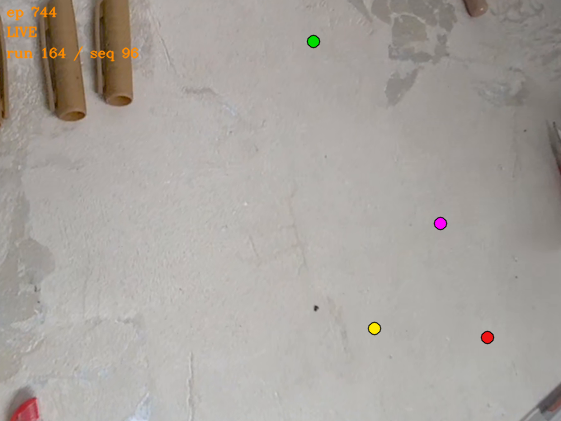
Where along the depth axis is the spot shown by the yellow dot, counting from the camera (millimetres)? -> 317 mm
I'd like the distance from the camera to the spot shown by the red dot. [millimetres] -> 358 mm
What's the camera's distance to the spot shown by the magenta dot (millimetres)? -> 360 mm
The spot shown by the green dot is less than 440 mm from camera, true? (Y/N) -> Y
